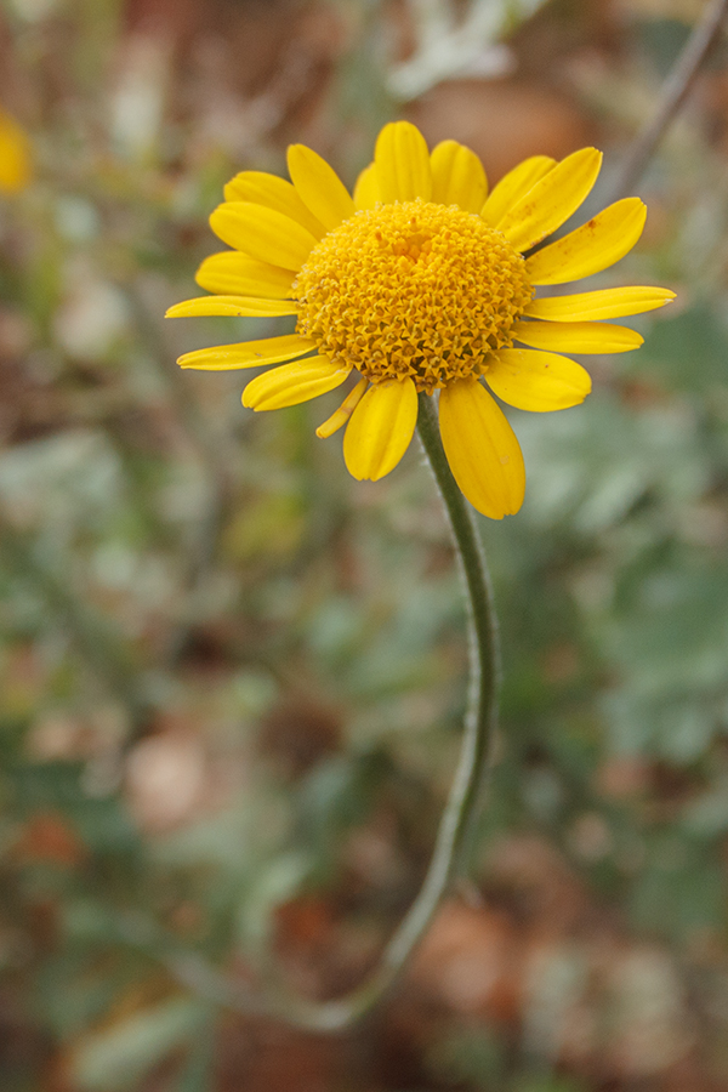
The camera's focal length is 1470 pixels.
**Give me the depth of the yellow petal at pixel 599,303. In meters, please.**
0.103

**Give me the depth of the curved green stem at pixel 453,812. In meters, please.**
0.118

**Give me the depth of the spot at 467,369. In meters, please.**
0.105

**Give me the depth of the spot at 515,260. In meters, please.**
0.109

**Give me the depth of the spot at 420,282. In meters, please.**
0.107

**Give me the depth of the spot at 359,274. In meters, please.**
0.108

